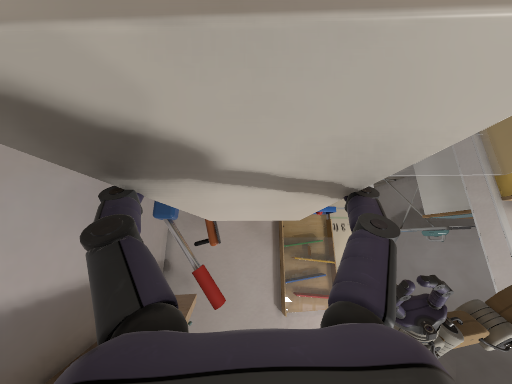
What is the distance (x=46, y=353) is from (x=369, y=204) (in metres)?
0.502

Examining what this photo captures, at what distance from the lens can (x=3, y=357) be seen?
0.230 m

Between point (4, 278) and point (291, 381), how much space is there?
38.5 cm

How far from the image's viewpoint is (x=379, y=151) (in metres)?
0.061

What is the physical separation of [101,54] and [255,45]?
0.024m

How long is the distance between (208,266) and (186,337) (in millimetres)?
939

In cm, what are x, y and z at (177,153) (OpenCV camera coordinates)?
(-2.7, -1.3, 6.2)

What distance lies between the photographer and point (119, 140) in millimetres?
53

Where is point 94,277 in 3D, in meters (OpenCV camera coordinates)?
(-0.054, 0.029, 0.061)

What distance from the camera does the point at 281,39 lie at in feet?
0.087

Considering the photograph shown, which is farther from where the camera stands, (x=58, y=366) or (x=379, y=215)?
(x=58, y=366)

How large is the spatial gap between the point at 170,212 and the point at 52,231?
17.2 centimetres

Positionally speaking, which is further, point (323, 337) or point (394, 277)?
point (394, 277)

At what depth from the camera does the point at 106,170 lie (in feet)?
0.251

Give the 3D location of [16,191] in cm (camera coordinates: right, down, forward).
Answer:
(-31.2, -0.1, 23.7)

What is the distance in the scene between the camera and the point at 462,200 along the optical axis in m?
1.577

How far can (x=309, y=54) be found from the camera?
0.094 feet

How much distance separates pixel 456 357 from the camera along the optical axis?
2276 millimetres

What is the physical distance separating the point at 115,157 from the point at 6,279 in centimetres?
33.6

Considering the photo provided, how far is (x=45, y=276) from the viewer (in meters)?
0.281

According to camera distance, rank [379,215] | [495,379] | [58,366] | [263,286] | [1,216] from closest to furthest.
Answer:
[379,215], [1,216], [58,366], [263,286], [495,379]

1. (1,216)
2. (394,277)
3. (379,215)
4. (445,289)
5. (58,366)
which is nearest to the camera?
(394,277)

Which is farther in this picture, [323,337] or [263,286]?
[263,286]
